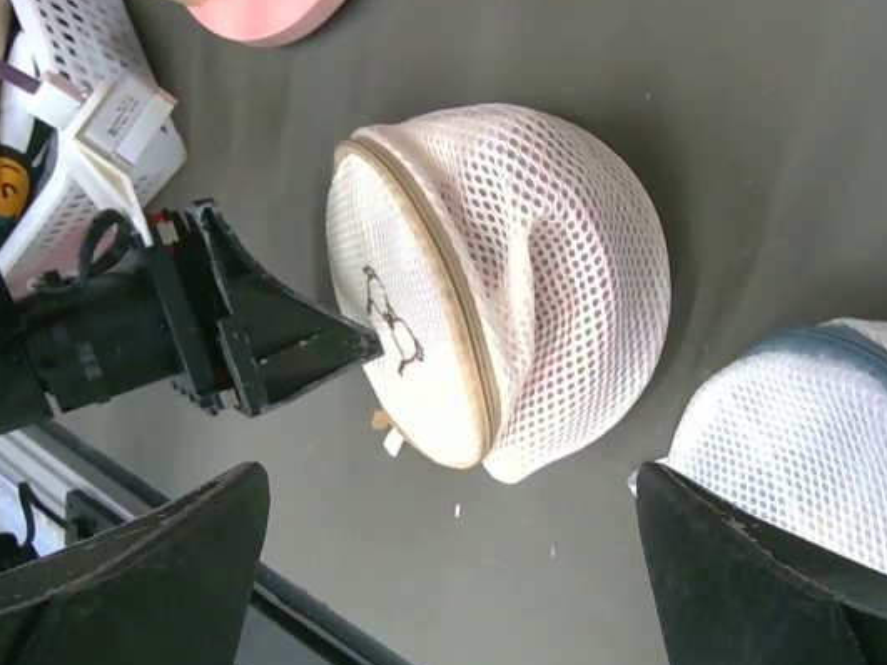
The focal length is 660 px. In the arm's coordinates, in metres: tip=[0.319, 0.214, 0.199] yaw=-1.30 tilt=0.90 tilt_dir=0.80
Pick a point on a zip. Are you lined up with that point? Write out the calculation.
Zip: pixel (361, 146)
Spot straight below the gripper: (667, 387)
Offset right in the image ~ -0.106 m
Offset up in the image ~ 0.102 m
Image right, in the arm's axes = (cos(yaw), sin(yaw)) = (cos(-1.30), sin(-1.30)) = (0.267, -0.964)
Image up, in the arm's axes = (-sin(yaw), cos(yaw)) = (0.964, 0.267)
Move = offset right * image right + offset up * image up = -0.106 * (0.267, -0.964) + 0.102 * (0.964, 0.267) = (0.070, 0.129) m
Goal = tip + move = (0.319, 0.214) + (0.070, 0.129) = (0.389, 0.343) m
Length of the move = sqrt(0.070**2 + 0.129**2) = 0.147 m
Lined up (within 0.02 m)? 0.147 >= 0.02, so no
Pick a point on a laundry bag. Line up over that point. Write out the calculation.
Laundry bag: pixel (495, 239)
Spot straight below the gripper: (667, 387)
Offset right in the image ~ -0.042 m
Offset up in the image ~ 0.061 m
Image right, in the arm's axes = (cos(yaw), sin(yaw)) = (cos(-1.30), sin(-1.30)) = (0.267, -0.964)
Image up, in the arm's axes = (-sin(yaw), cos(yaw)) = (0.964, 0.267)
Move = offset right * image right + offset up * image up = -0.042 * (0.267, -0.964) + 0.061 * (0.964, 0.267) = (0.048, 0.057) m
Goal = tip + move = (0.319, 0.214) + (0.048, 0.057) = (0.367, 0.271) m
Length of the move = sqrt(0.048**2 + 0.057**2) = 0.075 m
Already lined up (within 0.02 m)? 0.075 >= 0.02, so no
